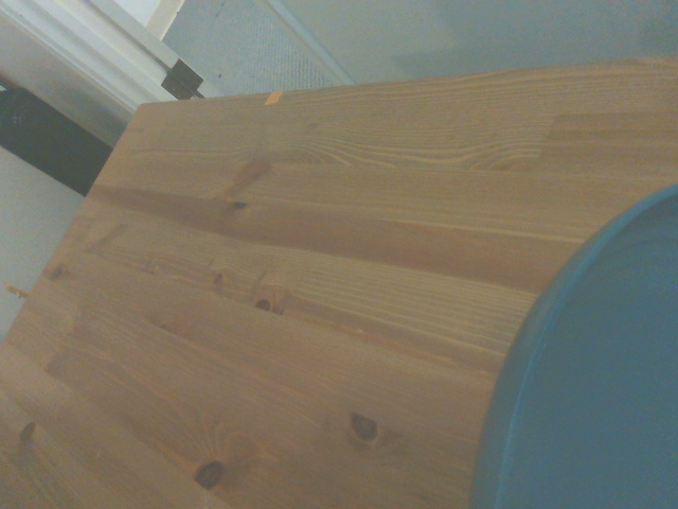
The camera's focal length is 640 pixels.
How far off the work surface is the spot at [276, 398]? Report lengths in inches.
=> 0.0 inches
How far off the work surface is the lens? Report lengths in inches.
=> 12.7 inches
